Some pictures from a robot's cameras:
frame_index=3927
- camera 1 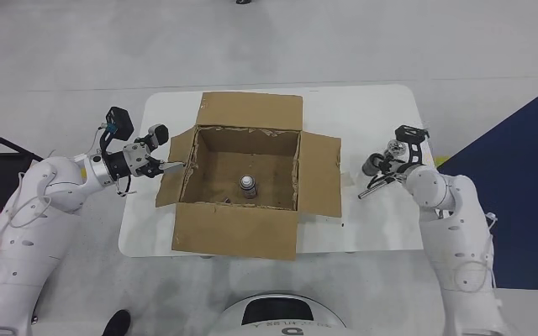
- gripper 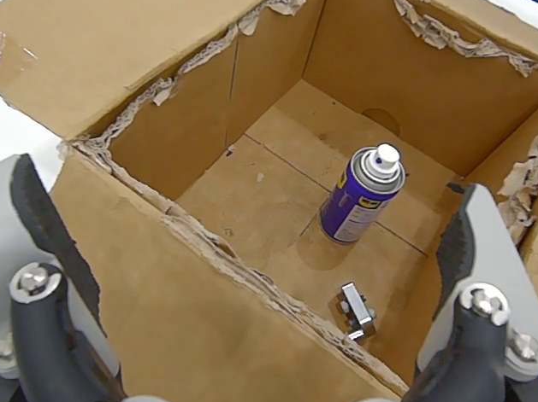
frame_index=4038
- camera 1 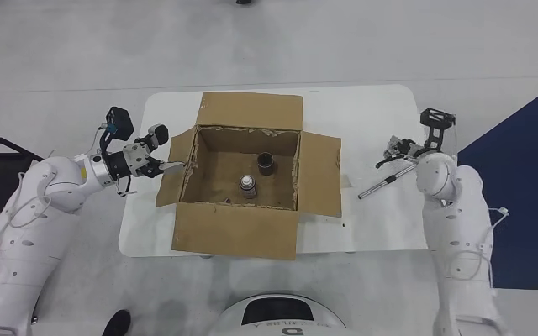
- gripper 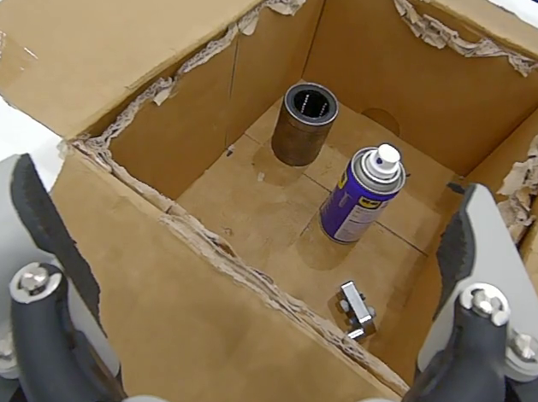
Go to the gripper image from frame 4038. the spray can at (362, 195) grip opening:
0.040 meters
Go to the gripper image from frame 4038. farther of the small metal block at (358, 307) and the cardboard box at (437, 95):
The cardboard box
